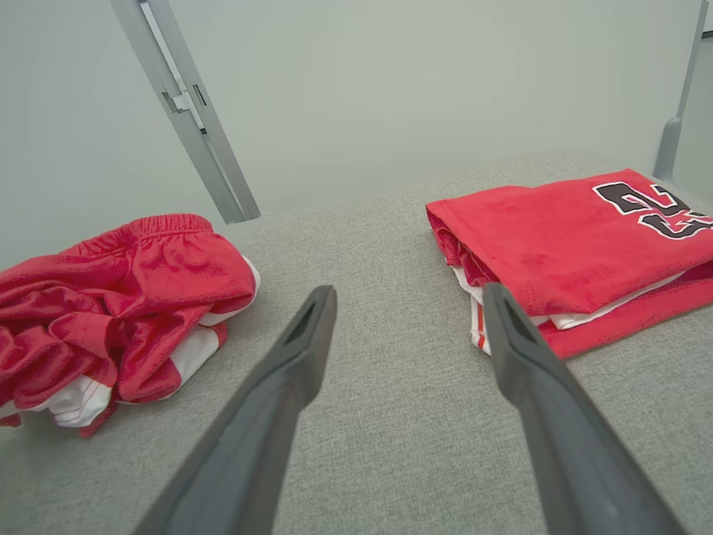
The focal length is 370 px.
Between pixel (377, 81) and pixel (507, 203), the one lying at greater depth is pixel (377, 81).
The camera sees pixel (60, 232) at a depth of 79.0 cm.
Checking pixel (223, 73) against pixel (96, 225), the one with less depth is pixel (223, 73).
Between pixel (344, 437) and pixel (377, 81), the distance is 63.4 cm.
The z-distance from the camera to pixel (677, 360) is 19.4 cm.
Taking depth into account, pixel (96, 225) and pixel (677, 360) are 93.5 cm apart.
